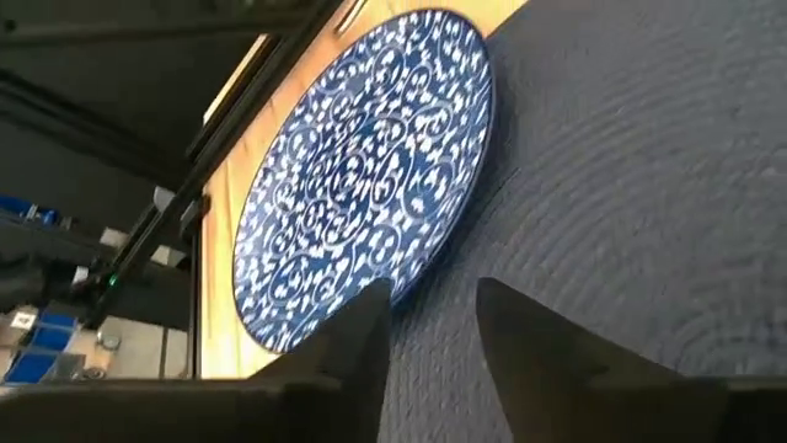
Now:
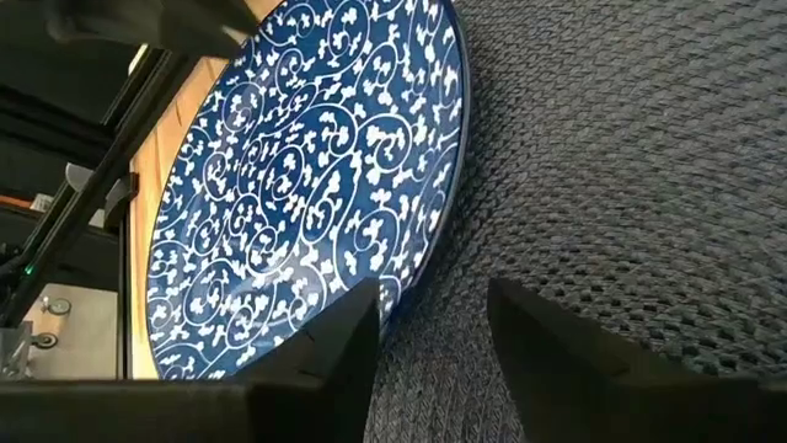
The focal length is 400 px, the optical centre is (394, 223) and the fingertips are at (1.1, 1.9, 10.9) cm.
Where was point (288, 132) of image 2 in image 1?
[347, 146]
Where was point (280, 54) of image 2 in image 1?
[333, 99]
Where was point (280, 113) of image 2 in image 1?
[338, 137]
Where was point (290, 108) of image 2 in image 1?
[346, 131]
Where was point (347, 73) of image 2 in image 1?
[391, 95]
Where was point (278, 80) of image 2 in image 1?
[333, 117]
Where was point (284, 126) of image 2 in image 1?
[343, 143]
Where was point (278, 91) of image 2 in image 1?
[333, 124]
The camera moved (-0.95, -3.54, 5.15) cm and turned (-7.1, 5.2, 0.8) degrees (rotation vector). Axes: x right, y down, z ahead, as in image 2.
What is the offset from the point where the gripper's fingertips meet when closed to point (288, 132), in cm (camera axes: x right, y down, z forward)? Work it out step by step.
Same point in image 1: (347, 146)
Lens distortion: small
With the camera's turn undone = (347, 146) rotated by (7.1, -5.2, -0.8) degrees = (306, 92)
Parallax in y = 92 - 132 = -40 px
Pixels from centre = 92 - 223 = -131 px
Depth = (focal length * move down - pixels from centre * move ahead) / parallax = (400 * (-3.54) - (-131) * 5.15) / (-40) = (-1416 - (-674.65)) / (-40) = -741.35 / (-40) = 18.5 cm
Right of the camera = (x - centre x) * depth / focal length = (288 - 394) * 18.5 / 400 = -4.9 cm
Down from the camera = (y - centre y) * depth / focal length = (132 - 223) * 18.5 / 400 = -4.2 cm
Offset = (right, down, depth) - fingertips = (-4.9, -4.2, 18.5) - (1.1, 1.9, 10.9) = (-6.0, -6.1, 7.6) cm
Between the fingers? no
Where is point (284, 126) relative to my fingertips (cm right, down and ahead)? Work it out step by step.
Same point in image 1: (343, 143)
Lens distortion: small
With the camera's turn undone = (343, 143) rotated by (7.1, -5.2, -0.8) degrees = (302, 89)
Parallax in y = 89 - 126 = -37 px
Pixels from centre = 89 - 223 = -134 px
Depth = (focal length * move down - pixels from centre * move ahead) / parallax = (400 * (-3.54) - (-134) * 5.15) / (-37) = (-1416 - (-690.1)) / (-37) = -725.9 / (-37) = 19.6 cm
Right of the camera = (x - centre x) * depth / focal length = (284 - 394) * 19.6 / 400 = -5.4 cm
Down from the camera = (y - centre y) * depth / focal length = (126 - 223) * 19.6 / 400 = -4.8 cm
Offset = (right, down, depth) - fingertips = (-5.4, -4.8, 19.6) - (1.1, 1.9, 10.9) = (-6.5, -6.7, 8.7) cm
Between the fingers? no
